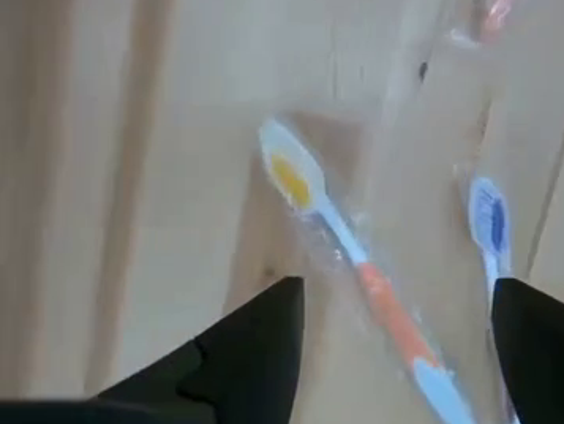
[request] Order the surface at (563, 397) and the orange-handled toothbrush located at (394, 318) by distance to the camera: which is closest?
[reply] The surface at (563, 397)
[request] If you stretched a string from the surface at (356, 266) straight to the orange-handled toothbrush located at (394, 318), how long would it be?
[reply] About 3.1 cm
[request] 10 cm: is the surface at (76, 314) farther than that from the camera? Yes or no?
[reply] Yes
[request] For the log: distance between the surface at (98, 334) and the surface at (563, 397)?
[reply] About 15.3 cm
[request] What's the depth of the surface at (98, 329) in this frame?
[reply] About 18.3 cm
